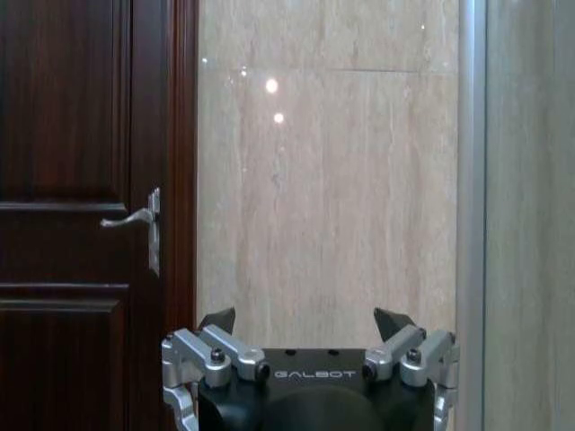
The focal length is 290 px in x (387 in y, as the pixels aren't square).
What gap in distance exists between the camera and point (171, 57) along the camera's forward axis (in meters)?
0.561

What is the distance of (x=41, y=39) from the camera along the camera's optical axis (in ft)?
2.204

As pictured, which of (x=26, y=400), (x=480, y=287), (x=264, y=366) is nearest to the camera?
(x=264, y=366)

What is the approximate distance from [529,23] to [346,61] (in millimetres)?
361

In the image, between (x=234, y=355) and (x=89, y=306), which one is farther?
(x=89, y=306)

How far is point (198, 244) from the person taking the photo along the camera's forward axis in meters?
0.573

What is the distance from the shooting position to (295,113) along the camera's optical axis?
57.6 cm

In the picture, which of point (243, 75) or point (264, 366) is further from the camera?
point (243, 75)

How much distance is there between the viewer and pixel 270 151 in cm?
57.6

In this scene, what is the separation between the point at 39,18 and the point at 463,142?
95.8 cm

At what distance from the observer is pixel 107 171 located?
26.45 inches

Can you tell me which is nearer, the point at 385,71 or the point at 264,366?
the point at 264,366

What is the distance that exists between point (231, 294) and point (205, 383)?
1.497ft

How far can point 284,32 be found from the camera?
57.6cm

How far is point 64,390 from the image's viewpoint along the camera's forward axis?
67.1 cm

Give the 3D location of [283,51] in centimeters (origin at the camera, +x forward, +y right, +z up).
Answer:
(57.6, -1.5, 25.0)

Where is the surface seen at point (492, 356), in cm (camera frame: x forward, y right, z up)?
(55.6, 39.0, -20.0)

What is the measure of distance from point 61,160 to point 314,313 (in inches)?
25.20

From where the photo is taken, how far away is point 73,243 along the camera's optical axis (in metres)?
0.671

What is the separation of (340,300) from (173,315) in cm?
32.3

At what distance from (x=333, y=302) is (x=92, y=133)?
2.039ft

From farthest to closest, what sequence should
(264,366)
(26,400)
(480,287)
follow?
(26,400) → (480,287) → (264,366)

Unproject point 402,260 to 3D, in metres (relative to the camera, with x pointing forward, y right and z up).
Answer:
(0.579, 0.224, -0.063)
